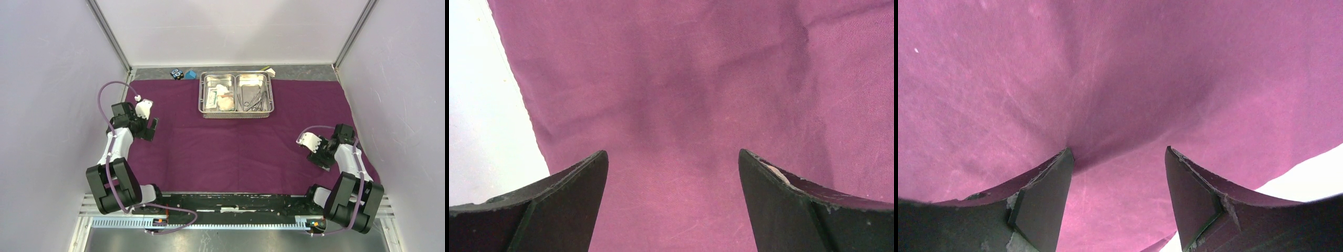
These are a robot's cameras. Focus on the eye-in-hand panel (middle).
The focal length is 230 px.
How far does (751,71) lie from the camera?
7.40 inches

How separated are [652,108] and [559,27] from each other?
0.378 ft

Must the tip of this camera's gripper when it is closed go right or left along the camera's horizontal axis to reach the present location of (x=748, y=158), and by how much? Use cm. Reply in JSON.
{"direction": "right", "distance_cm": 4.3}

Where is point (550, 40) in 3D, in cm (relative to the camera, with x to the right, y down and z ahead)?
(-11.9, -8.3, 21.5)

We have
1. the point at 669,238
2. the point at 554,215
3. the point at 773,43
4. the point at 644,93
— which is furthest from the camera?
the point at 669,238

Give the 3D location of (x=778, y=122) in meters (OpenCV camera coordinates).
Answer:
(0.088, -0.004, 0.194)

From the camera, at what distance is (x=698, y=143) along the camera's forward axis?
0.695 feet

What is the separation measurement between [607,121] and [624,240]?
0.455ft

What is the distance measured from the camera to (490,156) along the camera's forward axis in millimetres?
253

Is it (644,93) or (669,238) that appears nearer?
(644,93)

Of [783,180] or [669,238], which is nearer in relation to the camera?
[783,180]

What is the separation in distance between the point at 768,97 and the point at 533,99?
0.753 feet

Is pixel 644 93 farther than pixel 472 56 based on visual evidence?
No

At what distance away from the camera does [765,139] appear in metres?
0.199

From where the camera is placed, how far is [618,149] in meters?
0.229

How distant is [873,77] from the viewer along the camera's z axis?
6.79 inches

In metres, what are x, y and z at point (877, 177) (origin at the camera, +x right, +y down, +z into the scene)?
(0.171, 0.042, 0.189)

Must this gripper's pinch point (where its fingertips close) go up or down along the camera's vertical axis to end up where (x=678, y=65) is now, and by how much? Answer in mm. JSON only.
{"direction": "up", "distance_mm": 73}

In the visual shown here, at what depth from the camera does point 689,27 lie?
0.621 ft

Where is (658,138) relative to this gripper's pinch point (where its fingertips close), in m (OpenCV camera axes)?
(-0.014, -0.007, 0.069)

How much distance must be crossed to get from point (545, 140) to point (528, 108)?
3.9cm

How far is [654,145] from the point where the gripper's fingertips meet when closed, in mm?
73

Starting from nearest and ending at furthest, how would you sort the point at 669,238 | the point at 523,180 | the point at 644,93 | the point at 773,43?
the point at 773,43 → the point at 644,93 → the point at 669,238 → the point at 523,180

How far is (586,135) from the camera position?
0.232m

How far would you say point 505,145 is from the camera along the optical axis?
0.262 metres

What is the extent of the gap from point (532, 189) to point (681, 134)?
14.2 centimetres

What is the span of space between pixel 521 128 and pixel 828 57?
313 mm
